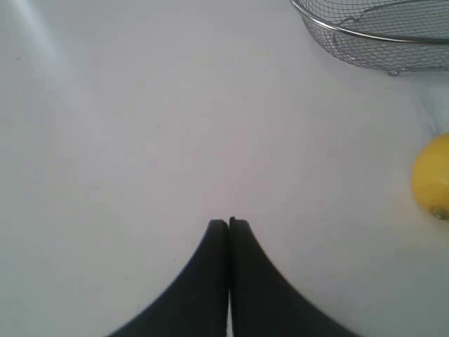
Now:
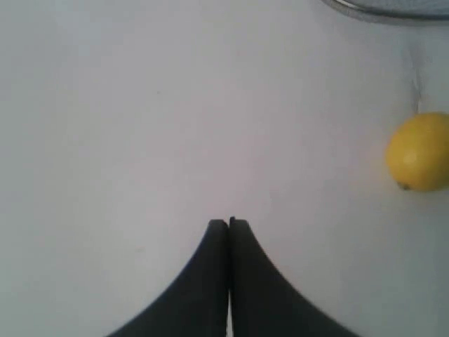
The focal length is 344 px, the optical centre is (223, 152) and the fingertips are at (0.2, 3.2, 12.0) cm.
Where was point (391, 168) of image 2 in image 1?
[417, 191]
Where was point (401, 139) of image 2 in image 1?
[427, 159]
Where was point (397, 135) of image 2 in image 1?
[421, 155]
